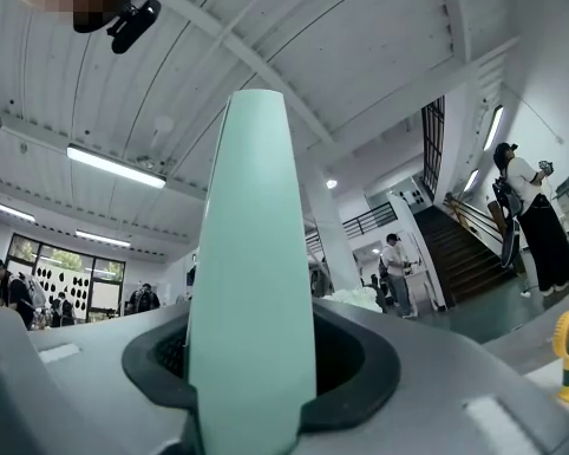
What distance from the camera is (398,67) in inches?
52.91

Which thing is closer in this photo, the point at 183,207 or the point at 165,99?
the point at 165,99

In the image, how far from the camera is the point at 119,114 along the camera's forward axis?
44.65 inches

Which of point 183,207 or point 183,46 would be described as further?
point 183,207

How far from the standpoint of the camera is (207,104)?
139.7cm

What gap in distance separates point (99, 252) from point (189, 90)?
5.298 m

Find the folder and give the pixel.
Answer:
(247,257)

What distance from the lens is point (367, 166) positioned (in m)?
6.070

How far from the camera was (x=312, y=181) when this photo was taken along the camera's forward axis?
216.9 cm

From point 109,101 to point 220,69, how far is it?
3.860 ft

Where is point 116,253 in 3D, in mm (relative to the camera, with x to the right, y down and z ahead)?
(-4873, 920, 3927)

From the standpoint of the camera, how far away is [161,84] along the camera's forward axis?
1.071 metres

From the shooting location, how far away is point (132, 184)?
2.062 meters

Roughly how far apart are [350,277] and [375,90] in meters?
2.030

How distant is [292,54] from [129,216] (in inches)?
147.45

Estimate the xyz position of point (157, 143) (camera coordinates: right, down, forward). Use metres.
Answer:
(-1.461, -0.955, 1.612)

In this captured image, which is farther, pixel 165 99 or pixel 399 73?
pixel 399 73

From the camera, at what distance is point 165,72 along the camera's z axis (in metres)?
0.996
